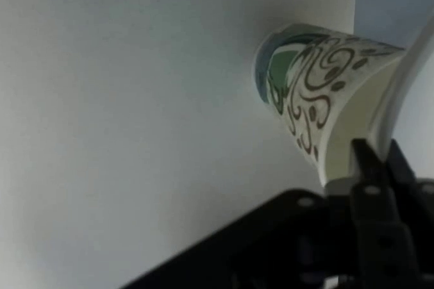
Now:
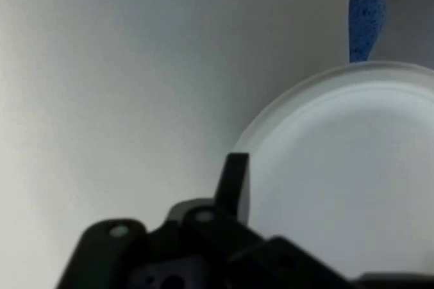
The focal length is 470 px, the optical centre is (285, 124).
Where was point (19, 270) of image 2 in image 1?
out of view
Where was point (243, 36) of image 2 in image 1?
out of view
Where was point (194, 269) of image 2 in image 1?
on the gripper
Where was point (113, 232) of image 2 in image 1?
on the gripper
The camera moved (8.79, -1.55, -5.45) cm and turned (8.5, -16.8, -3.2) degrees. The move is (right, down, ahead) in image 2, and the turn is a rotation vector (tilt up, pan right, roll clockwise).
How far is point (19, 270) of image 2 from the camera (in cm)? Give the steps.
In image 1: out of view, so can't triangulate
Estimated depth: about 34.7 cm
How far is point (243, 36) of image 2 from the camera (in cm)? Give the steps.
In image 1: out of view, so can't triangulate
Estimated depth: about 32.3 cm
